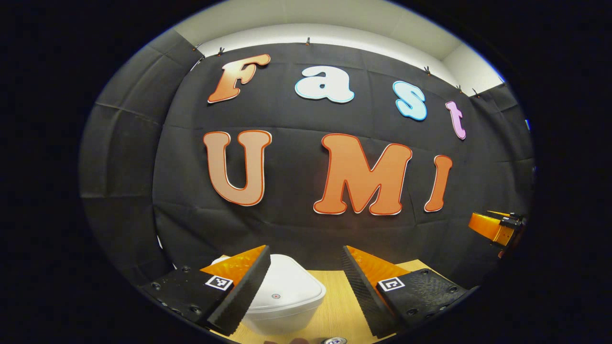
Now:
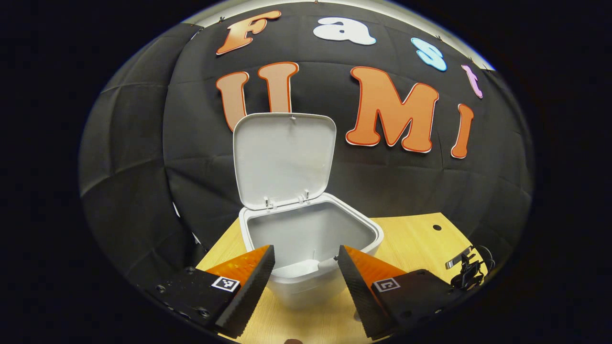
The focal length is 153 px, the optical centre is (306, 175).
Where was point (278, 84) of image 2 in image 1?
[254, 154]
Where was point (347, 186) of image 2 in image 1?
[315, 247]
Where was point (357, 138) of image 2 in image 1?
[324, 208]
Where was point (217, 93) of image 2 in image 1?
[203, 148]
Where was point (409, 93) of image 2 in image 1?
[380, 158]
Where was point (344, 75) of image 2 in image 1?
[316, 143]
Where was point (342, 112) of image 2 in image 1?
[311, 181]
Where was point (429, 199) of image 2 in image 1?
[403, 252]
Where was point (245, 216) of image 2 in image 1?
hidden
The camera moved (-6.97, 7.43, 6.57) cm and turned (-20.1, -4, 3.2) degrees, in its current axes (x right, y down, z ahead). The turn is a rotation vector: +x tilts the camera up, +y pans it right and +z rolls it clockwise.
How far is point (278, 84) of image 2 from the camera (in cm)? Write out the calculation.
Match in image 1: (254, 154)
Lens distortion: too large to triangulate
Depth ≈ 40.9 cm
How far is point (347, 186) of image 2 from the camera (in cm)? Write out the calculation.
Match in image 1: (315, 247)
Lens distortion: too large to triangulate
Depth ≈ 60.5 cm
